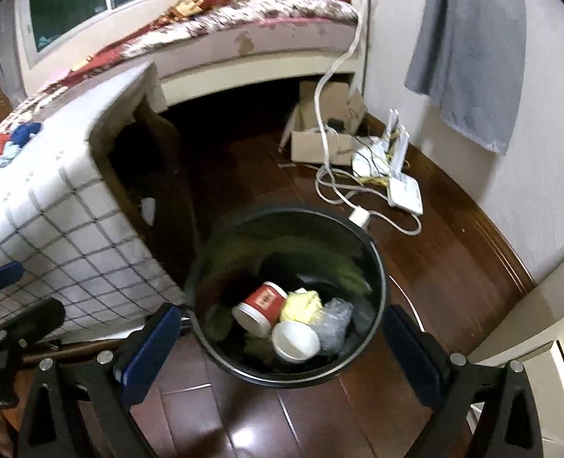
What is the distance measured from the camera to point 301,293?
0.423m

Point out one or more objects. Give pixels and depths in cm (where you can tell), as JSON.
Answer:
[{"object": "white paper cup", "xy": [295, 341], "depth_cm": 34.8}, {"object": "crumpled yellow wad", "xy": [301, 306], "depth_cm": 39.7}, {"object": "red paper cup", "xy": [262, 308], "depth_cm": 37.8}, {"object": "open cardboard box", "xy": [317, 141]}, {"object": "grey cloth", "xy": [472, 54]}, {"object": "round black bin", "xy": [381, 280], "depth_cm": 26.0}]

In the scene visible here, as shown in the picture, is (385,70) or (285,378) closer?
(285,378)

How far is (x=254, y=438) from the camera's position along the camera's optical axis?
0.325 meters

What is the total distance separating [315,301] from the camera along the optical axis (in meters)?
0.417

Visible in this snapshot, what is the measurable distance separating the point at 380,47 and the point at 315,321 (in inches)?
36.23

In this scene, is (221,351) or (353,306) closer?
(221,351)

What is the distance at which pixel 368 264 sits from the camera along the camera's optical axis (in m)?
0.301

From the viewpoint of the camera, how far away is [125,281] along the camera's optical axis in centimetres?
25.8

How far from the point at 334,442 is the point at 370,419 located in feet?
0.263

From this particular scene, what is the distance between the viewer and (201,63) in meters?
0.577

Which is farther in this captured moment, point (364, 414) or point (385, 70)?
point (385, 70)

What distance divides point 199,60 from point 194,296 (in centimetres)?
66.9

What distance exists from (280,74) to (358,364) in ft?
2.816

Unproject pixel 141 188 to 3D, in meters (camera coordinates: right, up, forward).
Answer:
(-0.425, 0.125, 0.649)

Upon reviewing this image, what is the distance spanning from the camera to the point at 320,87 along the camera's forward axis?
44.9 cm

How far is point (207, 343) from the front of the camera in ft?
0.741

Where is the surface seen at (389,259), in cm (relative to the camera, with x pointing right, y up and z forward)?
(26.3, -7.4, 55.3)
